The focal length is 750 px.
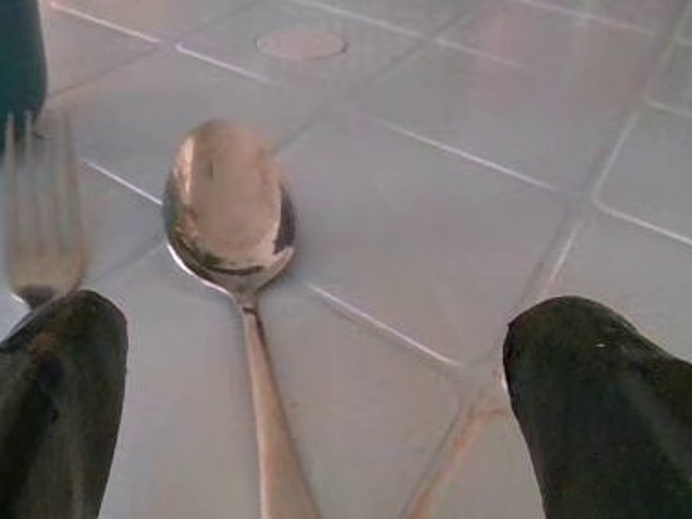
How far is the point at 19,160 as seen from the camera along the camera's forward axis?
9.91 inches

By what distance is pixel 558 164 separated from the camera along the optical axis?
0.956 ft

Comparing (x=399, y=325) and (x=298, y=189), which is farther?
(x=298, y=189)

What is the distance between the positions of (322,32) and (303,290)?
8.99 inches

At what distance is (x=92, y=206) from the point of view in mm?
234

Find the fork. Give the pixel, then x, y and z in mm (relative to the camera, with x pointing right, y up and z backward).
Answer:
(43,209), at (-98, 16, -230)

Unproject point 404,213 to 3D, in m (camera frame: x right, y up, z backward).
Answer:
(0.019, 0.015, -0.251)

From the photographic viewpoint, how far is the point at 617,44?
0.41 m

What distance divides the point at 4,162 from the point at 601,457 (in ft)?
0.75

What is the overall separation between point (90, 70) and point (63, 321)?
0.28 metres

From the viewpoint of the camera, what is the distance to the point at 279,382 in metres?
0.18

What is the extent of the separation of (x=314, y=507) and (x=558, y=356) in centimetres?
7.6

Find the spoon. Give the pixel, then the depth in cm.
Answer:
(239,246), 21.4 cm

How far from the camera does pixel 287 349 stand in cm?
18.8

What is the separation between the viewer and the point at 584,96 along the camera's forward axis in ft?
1.14

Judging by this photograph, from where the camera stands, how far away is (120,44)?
363mm

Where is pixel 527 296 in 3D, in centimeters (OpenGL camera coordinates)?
(5.1, -1.1, -22.0)

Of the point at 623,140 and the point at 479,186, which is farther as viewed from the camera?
the point at 623,140

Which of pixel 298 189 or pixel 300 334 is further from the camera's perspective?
pixel 298 189
